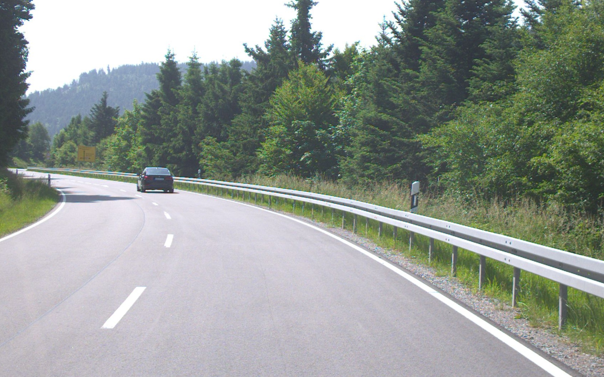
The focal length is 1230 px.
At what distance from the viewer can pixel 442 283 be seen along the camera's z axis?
16671mm

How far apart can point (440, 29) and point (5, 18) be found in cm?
2324

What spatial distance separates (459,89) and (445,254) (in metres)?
29.1

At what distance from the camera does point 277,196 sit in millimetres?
50156

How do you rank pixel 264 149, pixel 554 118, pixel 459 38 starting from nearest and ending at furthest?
pixel 554 118
pixel 459 38
pixel 264 149

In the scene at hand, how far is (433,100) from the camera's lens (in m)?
51.3

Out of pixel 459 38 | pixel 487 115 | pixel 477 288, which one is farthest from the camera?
pixel 459 38

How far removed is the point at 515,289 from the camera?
15.0 m

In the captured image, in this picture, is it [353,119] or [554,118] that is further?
[353,119]

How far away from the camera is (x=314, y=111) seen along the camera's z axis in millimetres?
71129

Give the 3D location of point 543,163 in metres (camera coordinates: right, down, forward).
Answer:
(6.53, -0.68, 33.29)

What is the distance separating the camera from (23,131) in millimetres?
75659

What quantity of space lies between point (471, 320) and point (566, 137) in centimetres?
1857

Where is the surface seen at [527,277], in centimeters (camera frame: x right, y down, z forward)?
(253, 99, 1382)

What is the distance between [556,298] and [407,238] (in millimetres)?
10574

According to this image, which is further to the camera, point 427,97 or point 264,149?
point 264,149

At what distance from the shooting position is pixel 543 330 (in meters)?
12.1

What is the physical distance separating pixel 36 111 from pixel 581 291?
6714cm

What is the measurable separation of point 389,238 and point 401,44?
35827 millimetres

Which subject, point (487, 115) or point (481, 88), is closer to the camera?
point (487, 115)

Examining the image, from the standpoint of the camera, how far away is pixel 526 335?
37.8 ft

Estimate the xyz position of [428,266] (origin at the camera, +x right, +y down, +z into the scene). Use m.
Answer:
(2.01, 1.24, 19.69)

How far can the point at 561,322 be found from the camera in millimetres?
12308
